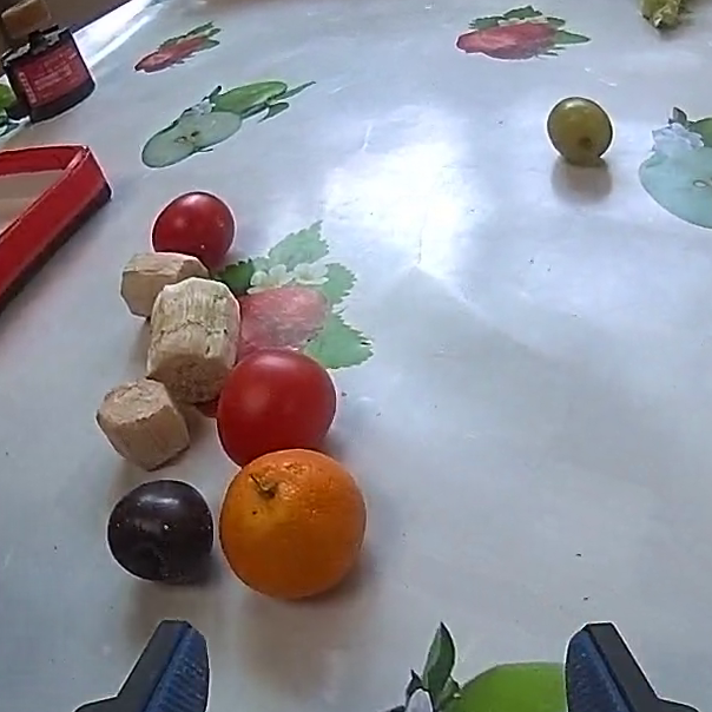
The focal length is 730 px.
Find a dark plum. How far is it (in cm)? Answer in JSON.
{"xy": [162, 529], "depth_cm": 17.2}
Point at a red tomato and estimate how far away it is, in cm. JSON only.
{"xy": [277, 406], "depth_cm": 18.6}
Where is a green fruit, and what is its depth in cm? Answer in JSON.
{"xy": [578, 129], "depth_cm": 25.2}
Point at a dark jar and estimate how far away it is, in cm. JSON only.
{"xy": [50, 70], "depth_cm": 43.3}
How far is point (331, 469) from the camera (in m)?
0.168
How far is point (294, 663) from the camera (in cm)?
16.6
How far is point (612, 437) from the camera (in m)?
0.186
